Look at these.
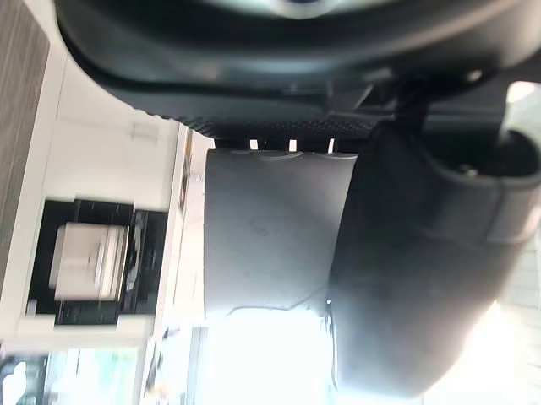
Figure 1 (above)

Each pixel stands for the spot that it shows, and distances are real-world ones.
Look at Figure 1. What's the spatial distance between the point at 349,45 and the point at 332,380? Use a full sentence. The point at 332,380 lies at a distance from the point at 349,45 of about 3 inches.
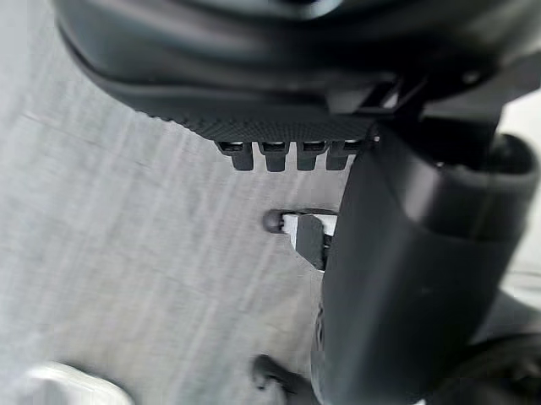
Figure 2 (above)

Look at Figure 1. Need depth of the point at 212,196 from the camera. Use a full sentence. The point at 212,196 is at a depth of 3 inches.
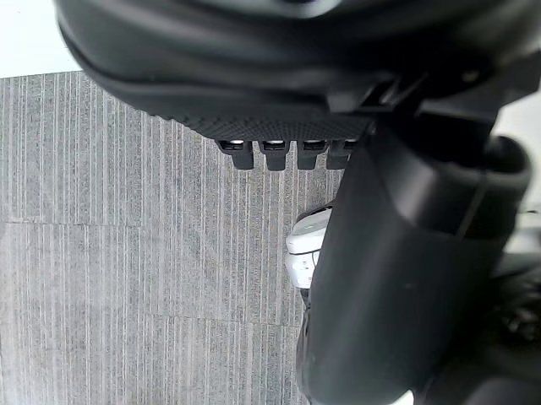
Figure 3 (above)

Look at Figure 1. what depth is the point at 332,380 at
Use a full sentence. The camera is separated from the point at 332,380 by 3 inches.
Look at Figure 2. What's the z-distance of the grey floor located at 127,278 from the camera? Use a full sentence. The grey floor located at 127,278 sits 26 inches from the camera.
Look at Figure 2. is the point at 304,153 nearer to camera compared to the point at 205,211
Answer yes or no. yes
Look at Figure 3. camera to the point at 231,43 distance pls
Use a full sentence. The depth of the point at 231,43 is 2 inches.
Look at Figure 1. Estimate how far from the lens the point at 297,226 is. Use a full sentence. From the lens, the point at 297,226 is about 3 inches away.
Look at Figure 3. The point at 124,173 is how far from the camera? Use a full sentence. From where the picture was taken, the point at 124,173 is about 26 inches away.
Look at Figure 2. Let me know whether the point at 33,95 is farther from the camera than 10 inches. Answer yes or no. yes
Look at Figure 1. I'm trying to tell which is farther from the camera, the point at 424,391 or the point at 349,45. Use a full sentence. Of the point at 424,391 and the point at 349,45, the one with the larger depth is the point at 424,391.
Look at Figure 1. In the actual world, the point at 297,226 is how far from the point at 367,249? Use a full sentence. The direct distance between the point at 297,226 and the point at 367,249 works out to 1 inch.
